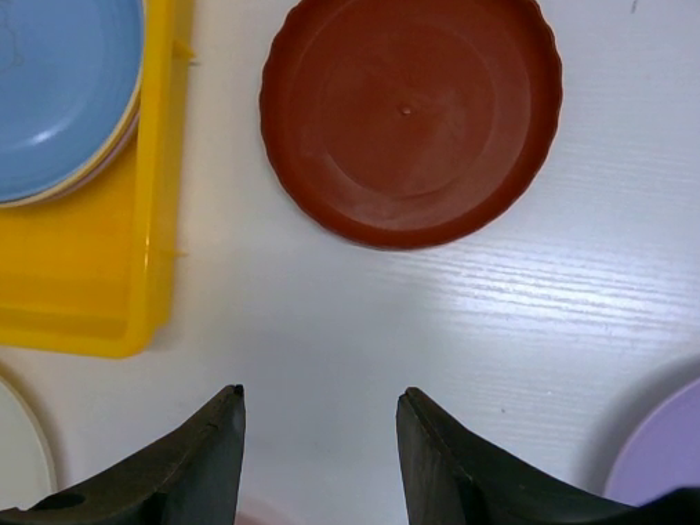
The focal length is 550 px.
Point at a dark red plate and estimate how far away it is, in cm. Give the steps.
Location: (410, 98)
Edges: (261, 114), (558, 114)
Size in the image = 558 - 261 = 297 px
True size ≈ 17.1 cm
Distance = focal length × true size / size in the image = 550 × 17.1 / 297 = 31.7 cm
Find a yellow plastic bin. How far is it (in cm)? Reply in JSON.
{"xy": [69, 274], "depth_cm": 36.1}
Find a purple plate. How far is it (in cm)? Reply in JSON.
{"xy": [699, 440], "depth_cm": 30.5}
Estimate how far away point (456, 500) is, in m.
0.08
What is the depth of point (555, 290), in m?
0.32
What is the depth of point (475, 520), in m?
0.07
